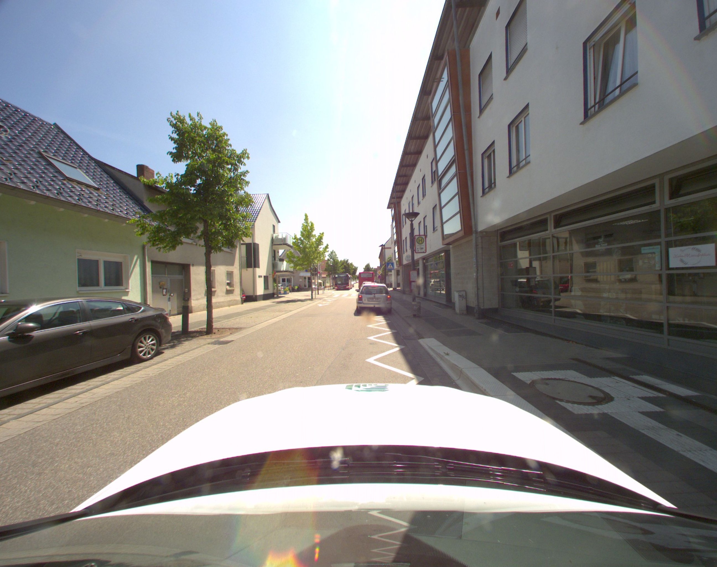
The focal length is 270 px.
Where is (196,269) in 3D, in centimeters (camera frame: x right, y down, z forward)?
(-980, -69, 1571)

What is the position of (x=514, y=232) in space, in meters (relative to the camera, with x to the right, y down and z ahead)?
(5.53, -1.78, 9.85)

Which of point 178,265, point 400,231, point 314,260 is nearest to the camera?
point 178,265

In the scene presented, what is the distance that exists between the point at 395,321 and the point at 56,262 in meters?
11.2

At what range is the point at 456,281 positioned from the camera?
41.0 feet

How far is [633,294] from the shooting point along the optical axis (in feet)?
19.0

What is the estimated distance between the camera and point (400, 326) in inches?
356

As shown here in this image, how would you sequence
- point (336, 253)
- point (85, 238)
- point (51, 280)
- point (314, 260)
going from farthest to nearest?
point (336, 253)
point (314, 260)
point (85, 238)
point (51, 280)

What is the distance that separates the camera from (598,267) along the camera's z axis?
251 inches

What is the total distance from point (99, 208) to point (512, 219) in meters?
13.3

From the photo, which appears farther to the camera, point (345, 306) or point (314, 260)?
point (314, 260)

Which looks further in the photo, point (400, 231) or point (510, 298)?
point (400, 231)

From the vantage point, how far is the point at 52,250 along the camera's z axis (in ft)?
27.2

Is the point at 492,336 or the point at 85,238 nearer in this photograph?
the point at 492,336

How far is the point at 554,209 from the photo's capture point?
23.2 ft

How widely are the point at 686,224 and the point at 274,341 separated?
1334 centimetres

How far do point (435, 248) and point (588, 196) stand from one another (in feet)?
33.1

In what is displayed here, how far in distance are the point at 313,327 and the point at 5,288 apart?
8300 millimetres

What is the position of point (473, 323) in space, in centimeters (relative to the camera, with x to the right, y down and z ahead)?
(363, 136, 883)

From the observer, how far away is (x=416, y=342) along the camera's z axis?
269 inches

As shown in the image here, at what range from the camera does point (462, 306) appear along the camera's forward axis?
11276mm

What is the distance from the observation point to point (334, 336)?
7.41 meters

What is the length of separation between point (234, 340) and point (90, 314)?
3042 millimetres
